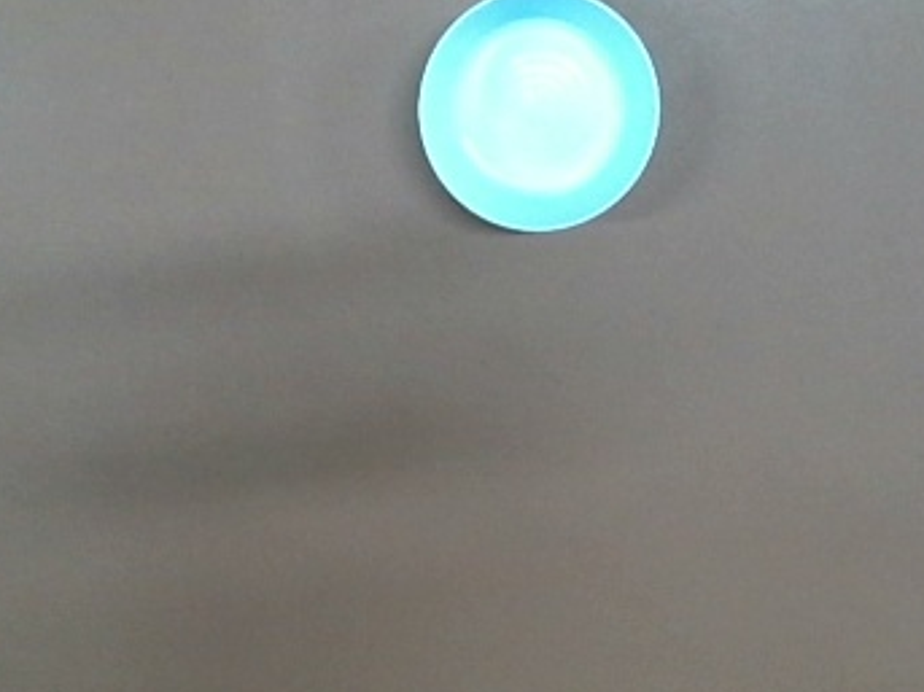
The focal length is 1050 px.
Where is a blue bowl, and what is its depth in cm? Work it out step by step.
Position in the image: (537, 87)
Edge pixels: (418, 109), (658, 109)
Span in pixels = 658 - 418 = 240 px
Physical span: about 12.3 cm
Depth = focal length * physical span / span in pixels = 1050 * 12.3 / 240 = 53.8 cm
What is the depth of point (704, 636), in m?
0.63
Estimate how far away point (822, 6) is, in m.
0.54
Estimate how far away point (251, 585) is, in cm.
63.8
